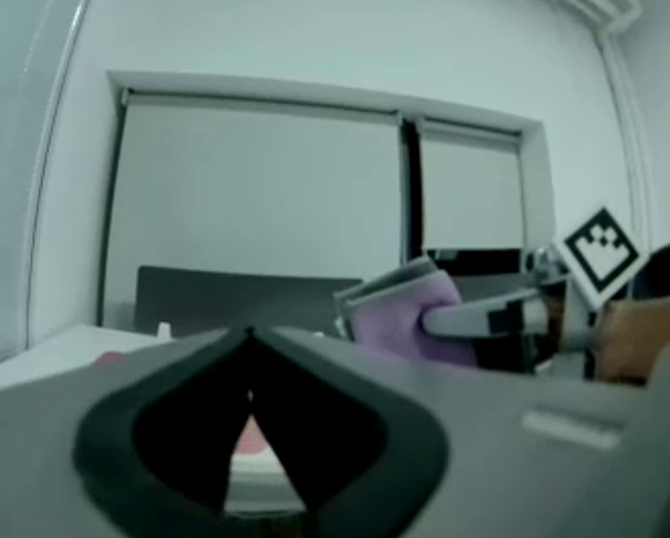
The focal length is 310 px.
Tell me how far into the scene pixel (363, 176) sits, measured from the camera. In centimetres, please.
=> 141.1
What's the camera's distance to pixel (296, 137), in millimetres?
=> 1303
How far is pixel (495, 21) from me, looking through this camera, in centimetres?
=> 147.2
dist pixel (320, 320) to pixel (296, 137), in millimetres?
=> 794
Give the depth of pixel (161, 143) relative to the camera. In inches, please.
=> 43.9
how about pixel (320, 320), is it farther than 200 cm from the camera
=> No.
